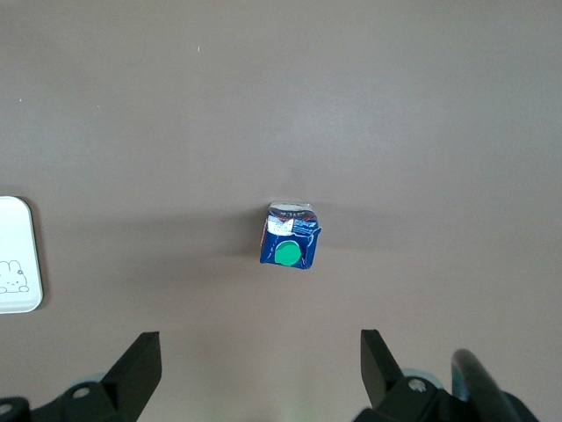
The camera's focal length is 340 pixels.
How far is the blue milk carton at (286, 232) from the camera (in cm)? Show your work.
Actual size ≈ 6.9 cm
Opposite edges: (264, 229), (317, 238)
Size in pixels = √((317 − 264)² + (238 − 229)²) = 54 px
Depth = focal length × actual size / size in pixels = 340 × 6.9 / 54 = 43.4 cm
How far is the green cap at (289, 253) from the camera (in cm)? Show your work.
Actual size ≈ 3.3 cm
Opposite edges: (275, 253), (300, 253)
Size in pixels = 300 − 275 = 25 px
Depth = focal length × actual size / size in pixels = 340 × 3.3 / 25 = 44.9 cm
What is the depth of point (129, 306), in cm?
65.3
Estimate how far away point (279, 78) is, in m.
0.60
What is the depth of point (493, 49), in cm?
59.4
